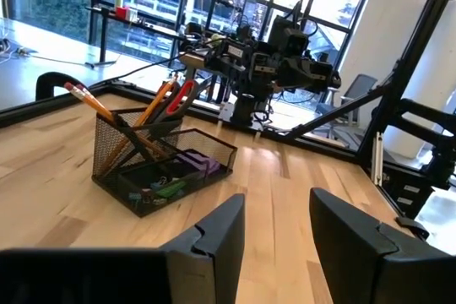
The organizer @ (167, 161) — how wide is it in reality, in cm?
The organizer @ (167, 161): about 17.3 centimetres.
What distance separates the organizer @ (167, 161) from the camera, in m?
It's 0.418 metres away.
